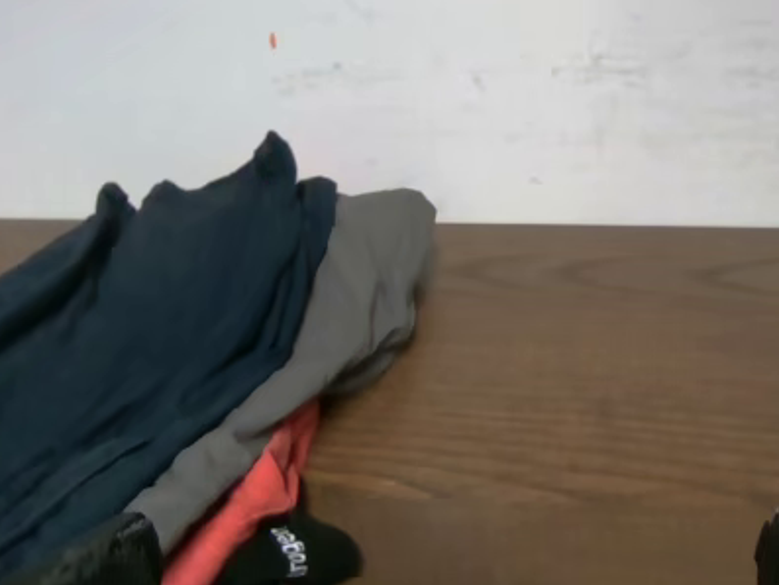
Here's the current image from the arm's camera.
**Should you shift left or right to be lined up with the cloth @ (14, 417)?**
left

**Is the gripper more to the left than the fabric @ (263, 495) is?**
no

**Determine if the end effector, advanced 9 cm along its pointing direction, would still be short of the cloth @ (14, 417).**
yes

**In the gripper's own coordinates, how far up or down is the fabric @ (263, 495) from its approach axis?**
down: 118 mm

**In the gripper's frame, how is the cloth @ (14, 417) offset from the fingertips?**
left: 219 mm, down: 107 mm, forward: 185 mm

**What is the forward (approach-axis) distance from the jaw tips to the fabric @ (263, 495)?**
143 mm

